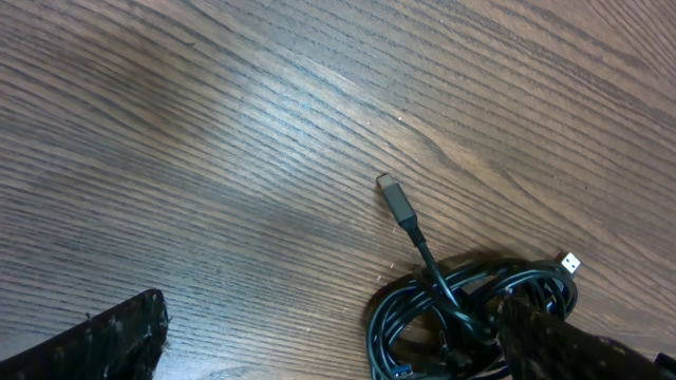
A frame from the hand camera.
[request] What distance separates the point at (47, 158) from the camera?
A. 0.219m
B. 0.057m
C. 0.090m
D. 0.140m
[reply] D.
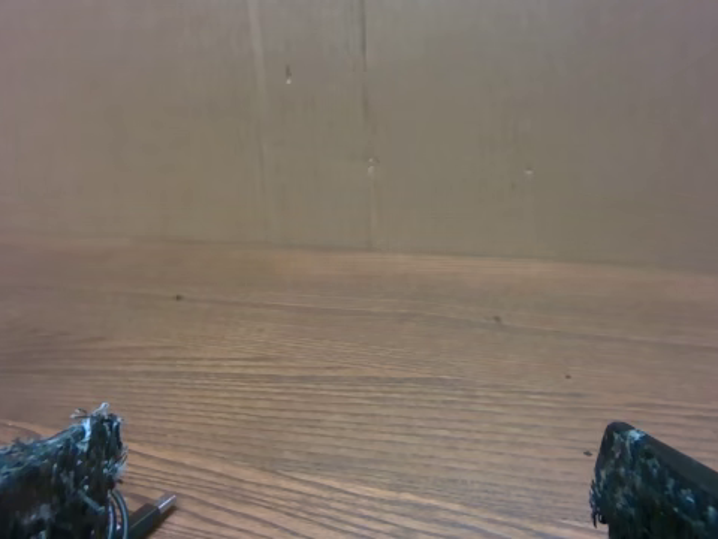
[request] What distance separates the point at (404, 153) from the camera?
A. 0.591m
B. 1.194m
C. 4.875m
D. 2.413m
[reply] A.
